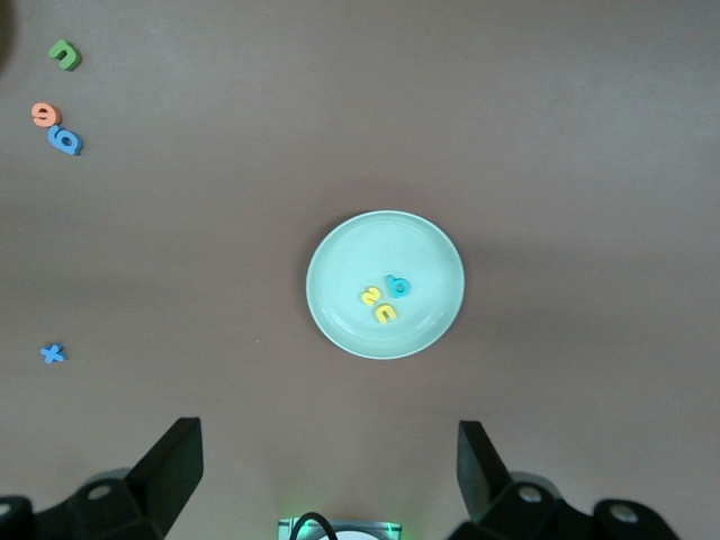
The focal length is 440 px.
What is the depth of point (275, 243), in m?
0.55
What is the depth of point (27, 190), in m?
0.52
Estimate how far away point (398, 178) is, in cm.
53.4
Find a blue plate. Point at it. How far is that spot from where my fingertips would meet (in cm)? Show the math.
Where the fingertips would meet: pixel (334, 430), depth ≈ 16.4 cm
Blue plate: pixel (386, 276), depth ≈ 56.4 cm
Ahead = object depth - fingertip depth = 56.4 - 16.4 = 40.0 cm
Right of the fingertips ≈ 4.1 cm
Down from the fingertips ≈ -5.4 cm
Total distance = √(ahead² + right² + down²) = √(40.0² + 4.1² + (-5.4)²) = 40.6 cm
